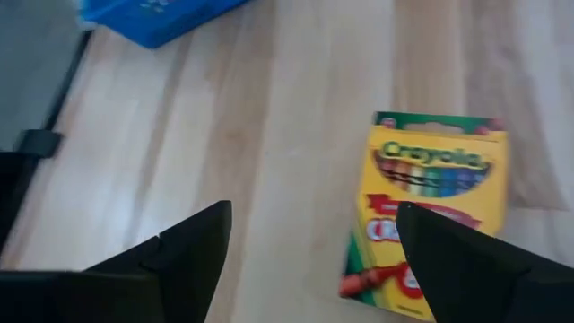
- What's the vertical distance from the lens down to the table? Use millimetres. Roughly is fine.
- 177 mm
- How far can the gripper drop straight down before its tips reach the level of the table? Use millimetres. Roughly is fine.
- 71 mm
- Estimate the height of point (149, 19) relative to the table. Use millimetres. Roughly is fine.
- 30 mm
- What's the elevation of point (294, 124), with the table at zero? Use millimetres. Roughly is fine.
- 0 mm
